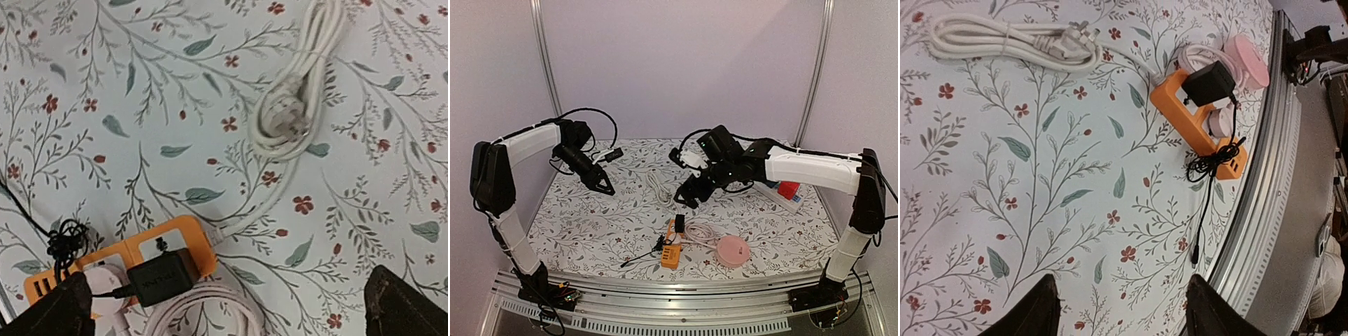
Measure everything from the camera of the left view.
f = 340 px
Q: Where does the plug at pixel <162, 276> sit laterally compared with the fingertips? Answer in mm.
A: For the fingers to line up with the plug at pixel <162, 276>, the hand should shift 37 millimetres left.
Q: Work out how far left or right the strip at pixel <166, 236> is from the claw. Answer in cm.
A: Seen from the wrist camera, the strip at pixel <166, 236> is offset from the fingertips by 4 centimetres left.
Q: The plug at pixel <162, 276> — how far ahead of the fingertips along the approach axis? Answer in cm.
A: The approach depth from the fingertips to the plug at pixel <162, 276> is about 6 centimetres.
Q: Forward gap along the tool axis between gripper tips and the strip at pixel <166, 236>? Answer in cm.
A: In the gripper's forward direction, the gap from the tips to the strip at pixel <166, 236> measures 11 centimetres.
